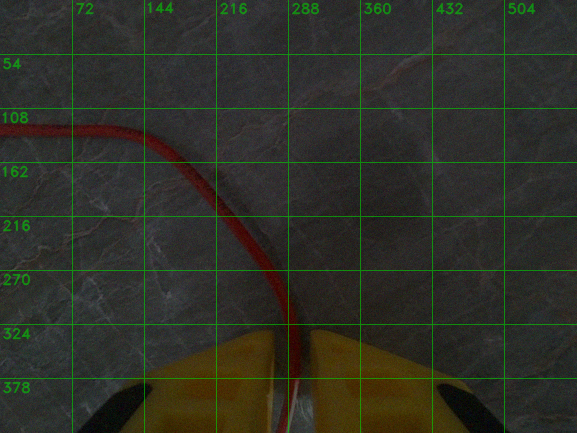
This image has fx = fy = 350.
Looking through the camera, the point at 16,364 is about 11 centimeters away.
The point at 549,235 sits 8 centimeters from the camera.
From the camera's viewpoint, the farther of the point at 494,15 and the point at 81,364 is the point at 81,364.
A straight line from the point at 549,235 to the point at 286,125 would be 7 centimeters long.
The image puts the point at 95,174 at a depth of 10 centimeters.
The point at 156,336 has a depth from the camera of 10 centimeters.
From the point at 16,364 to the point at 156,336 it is 5 centimeters.
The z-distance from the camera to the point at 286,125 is 9 centimeters.
